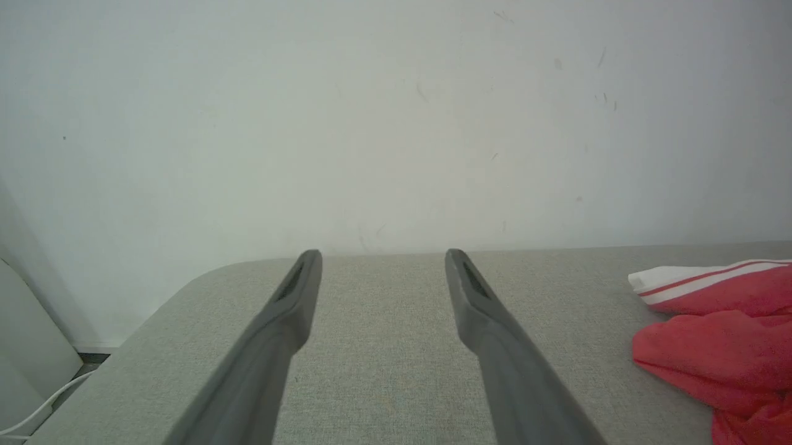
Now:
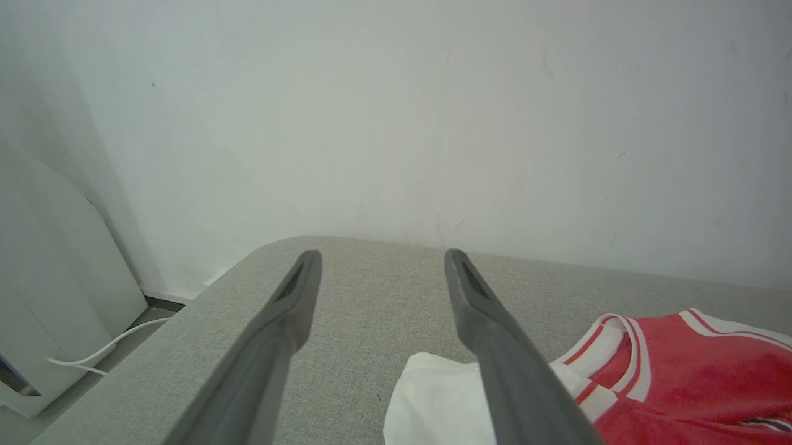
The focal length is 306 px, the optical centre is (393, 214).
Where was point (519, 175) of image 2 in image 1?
[419, 183]
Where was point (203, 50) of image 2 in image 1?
[115, 100]
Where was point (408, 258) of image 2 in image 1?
[328, 267]
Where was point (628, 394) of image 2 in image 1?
hidden
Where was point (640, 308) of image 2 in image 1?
[510, 276]
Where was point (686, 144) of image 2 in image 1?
[541, 143]
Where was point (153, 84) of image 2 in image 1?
[67, 135]
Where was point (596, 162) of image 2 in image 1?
[477, 165]
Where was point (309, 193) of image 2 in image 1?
[237, 222]
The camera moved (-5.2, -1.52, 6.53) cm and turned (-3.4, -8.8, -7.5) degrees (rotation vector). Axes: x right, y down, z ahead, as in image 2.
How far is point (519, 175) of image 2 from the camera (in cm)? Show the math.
Same point in image 1: (419, 183)
Lens distortion: small
Without the rotation = (419, 183) rotated by (3.4, 8.8, 7.5) degrees = (473, 170)
Parallax in x = 473 - 519 = -46 px
Pixels from centre = 473 - 393 = 80 px
Depth = (focal length * move right - pixels from centre * move ahead) / parallax = (306 * (-5.2) - 80 * 6.53) / (-46) = (-1591.2 - 522.4) / (-46) = -2113.6 / (-46) = 45.9 cm
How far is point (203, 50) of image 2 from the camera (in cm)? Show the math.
Same point in image 1: (115, 100)
Lens distortion: too large to triangulate
Estimated depth ~ 46.5 cm
